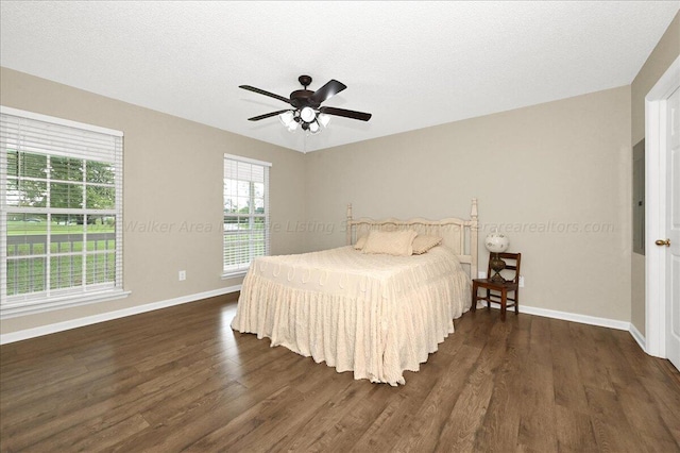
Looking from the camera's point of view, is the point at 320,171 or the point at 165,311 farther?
the point at 320,171

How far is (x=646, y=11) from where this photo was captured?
188cm

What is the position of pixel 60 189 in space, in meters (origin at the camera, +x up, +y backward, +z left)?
(0.37, -2.96, 2.86)

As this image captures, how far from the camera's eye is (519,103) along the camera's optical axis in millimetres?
3354

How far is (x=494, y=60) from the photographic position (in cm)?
243

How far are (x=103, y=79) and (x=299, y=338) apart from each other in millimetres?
3090

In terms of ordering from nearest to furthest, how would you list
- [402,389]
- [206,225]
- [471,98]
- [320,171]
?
[402,389]
[471,98]
[206,225]
[320,171]

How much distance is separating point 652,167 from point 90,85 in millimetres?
5213

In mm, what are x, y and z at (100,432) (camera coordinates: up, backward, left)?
(-1069, -1508, 1246)

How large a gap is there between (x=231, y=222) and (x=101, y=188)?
1663 mm

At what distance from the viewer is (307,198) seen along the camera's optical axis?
18.4 feet

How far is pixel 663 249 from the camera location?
2330 millimetres

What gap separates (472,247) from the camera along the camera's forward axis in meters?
3.75

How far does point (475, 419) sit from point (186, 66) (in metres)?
3.41

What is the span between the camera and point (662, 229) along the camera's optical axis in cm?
234

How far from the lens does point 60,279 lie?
298 centimetres

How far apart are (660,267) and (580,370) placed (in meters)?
1.12

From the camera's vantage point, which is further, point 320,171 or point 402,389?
point 320,171

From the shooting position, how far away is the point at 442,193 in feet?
13.3

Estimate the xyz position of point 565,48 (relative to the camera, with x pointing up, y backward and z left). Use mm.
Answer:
(1397, -2275, -1772)

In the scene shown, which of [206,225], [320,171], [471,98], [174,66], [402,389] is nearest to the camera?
[402,389]

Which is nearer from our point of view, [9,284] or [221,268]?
[9,284]

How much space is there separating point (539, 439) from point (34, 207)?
4.37 meters
